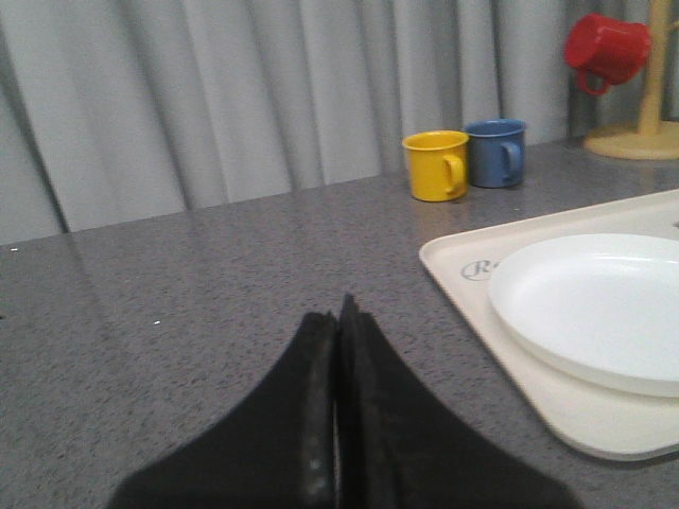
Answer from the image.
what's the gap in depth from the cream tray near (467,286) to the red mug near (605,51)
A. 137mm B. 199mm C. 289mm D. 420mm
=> B
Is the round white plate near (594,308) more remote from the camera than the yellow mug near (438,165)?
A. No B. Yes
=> A
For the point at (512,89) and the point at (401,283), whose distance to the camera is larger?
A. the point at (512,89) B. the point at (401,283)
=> A
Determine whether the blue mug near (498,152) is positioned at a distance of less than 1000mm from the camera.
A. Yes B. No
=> A
